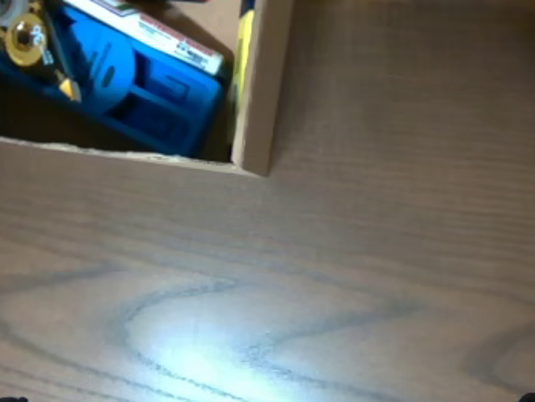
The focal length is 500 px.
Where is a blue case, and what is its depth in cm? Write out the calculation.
Position in the image: (152, 97)
Edges: (86, 114), (125, 35)
Size in pixels = √((125 - 86)² + (114 - 35)²) = 88 px
True size ≈ 5.0 cm
Distance = focal length · true size / size in pixels = 500 · 5.0 / 88 = 28.4 cm
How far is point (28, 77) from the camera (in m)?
0.29
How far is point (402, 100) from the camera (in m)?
0.30
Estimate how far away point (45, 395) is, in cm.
34.3
